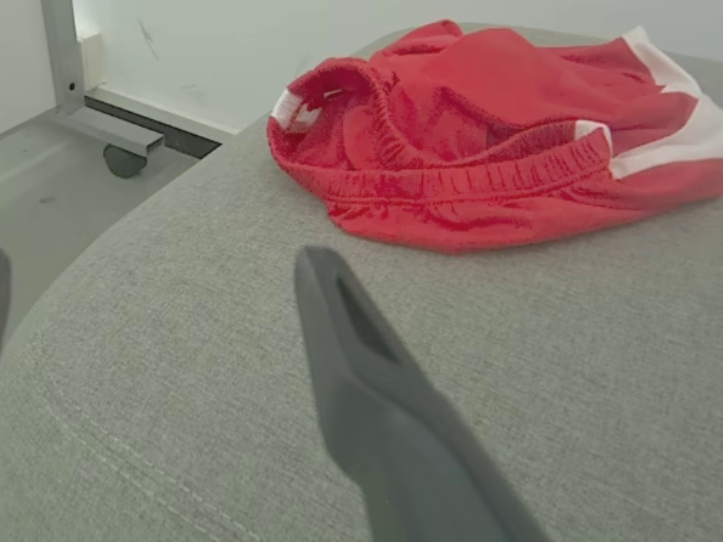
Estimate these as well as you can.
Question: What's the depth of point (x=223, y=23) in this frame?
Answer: 91.0 cm

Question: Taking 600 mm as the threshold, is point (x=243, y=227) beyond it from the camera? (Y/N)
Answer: N

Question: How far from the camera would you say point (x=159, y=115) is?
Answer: 101.1 cm

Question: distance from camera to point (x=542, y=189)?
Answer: 35.3 cm

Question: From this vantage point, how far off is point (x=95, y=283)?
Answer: 31.7 cm

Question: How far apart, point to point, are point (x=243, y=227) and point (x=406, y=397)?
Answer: 27.2 cm

